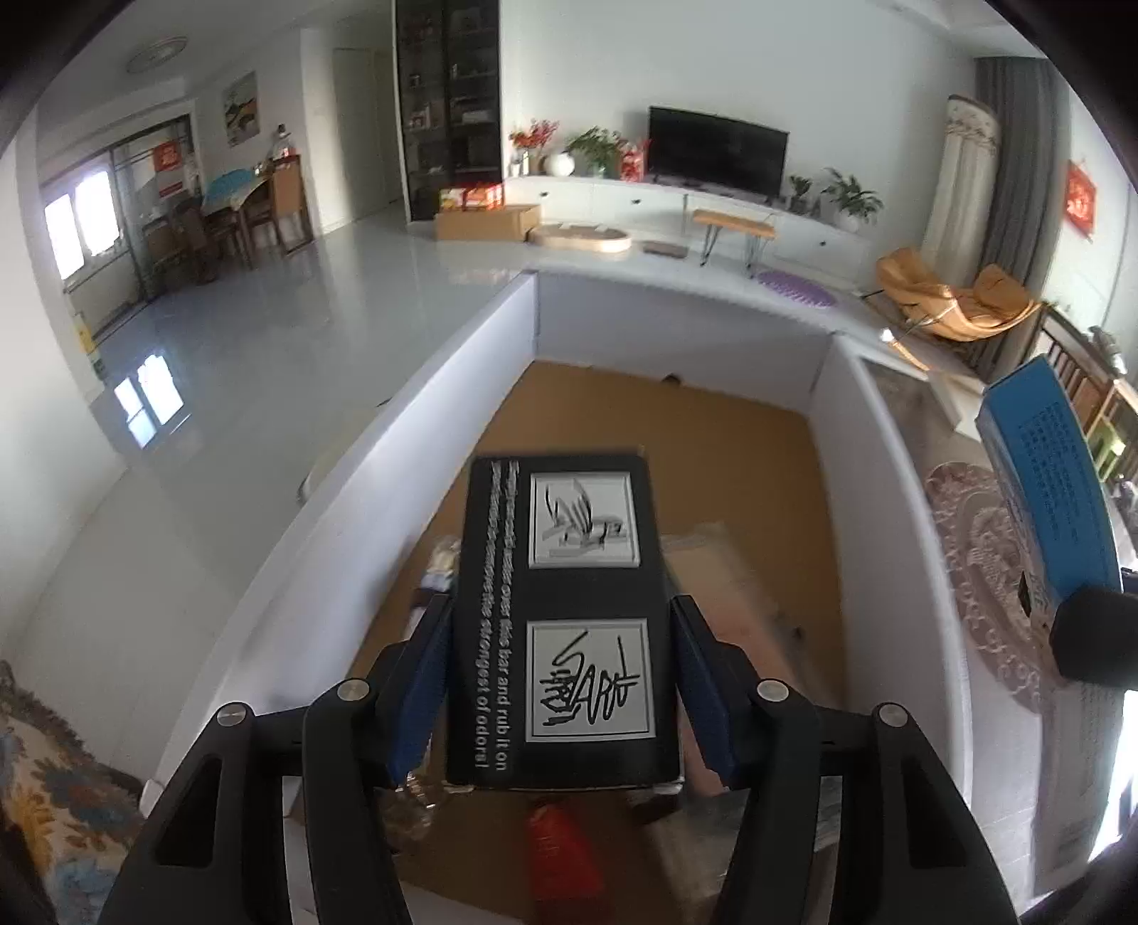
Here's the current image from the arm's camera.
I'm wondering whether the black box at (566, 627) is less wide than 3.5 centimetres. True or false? False.
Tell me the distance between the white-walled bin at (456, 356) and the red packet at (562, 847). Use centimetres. 30.3
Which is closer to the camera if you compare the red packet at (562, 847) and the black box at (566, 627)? black box
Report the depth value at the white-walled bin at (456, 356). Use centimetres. 29.2
